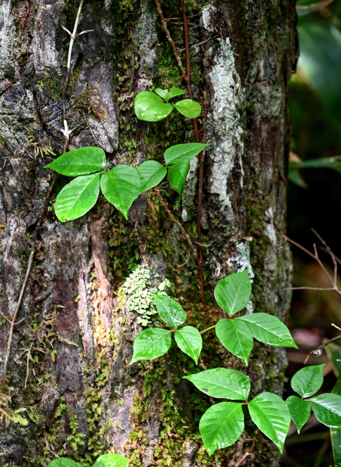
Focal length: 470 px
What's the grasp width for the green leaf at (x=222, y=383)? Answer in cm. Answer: 2.7 centimetres
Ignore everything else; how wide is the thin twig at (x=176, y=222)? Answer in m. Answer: 0.005 metres
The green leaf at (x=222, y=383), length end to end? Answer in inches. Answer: 2.4 inches
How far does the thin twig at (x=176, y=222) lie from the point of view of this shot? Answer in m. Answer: 0.464 metres
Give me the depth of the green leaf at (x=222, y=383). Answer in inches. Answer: 16.9 inches
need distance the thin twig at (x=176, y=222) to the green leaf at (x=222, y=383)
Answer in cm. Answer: 15.7 centimetres
